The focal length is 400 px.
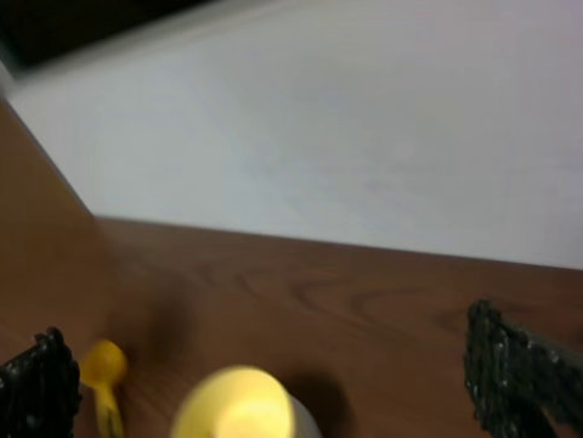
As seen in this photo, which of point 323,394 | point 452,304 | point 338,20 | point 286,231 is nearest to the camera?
point 338,20

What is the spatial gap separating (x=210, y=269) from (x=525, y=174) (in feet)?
1.59

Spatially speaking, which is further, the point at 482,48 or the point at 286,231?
the point at 286,231

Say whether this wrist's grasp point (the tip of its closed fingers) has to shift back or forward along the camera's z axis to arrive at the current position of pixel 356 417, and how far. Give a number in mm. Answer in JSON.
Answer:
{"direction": "forward", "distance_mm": 326}

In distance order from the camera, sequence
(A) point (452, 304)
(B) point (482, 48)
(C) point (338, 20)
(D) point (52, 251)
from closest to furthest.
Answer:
1. (B) point (482, 48)
2. (C) point (338, 20)
3. (A) point (452, 304)
4. (D) point (52, 251)

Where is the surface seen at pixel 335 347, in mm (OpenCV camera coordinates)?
(54, 159, 495)

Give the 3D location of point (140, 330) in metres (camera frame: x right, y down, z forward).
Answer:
(-0.247, 0.182, 0.624)

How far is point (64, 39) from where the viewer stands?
693mm

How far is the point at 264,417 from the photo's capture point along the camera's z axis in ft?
1.31

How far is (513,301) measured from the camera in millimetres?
474

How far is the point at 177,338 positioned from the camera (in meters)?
0.58

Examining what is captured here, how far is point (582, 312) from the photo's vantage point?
1.450 feet

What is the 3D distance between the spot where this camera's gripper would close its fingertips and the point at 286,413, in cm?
31.3

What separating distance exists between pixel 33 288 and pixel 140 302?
34.4cm

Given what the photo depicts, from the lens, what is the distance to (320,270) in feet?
1.99

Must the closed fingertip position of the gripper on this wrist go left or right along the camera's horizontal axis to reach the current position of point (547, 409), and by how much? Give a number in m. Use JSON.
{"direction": "right", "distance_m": 0.054}

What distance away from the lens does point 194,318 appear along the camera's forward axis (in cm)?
60.9

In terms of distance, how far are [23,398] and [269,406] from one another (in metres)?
0.36

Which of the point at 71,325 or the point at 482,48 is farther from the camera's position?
the point at 71,325

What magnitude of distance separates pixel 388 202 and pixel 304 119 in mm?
157

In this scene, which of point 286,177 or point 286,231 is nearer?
point 286,177

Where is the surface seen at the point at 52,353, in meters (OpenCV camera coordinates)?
(-0.051, 0.029, 0.080)

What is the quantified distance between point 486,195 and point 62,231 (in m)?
0.96

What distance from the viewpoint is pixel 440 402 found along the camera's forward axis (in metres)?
0.41

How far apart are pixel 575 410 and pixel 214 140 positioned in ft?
1.95

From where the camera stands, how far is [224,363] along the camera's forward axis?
525mm

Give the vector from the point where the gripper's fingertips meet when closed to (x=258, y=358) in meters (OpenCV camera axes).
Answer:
(-0.036, 0.148, 0.420)
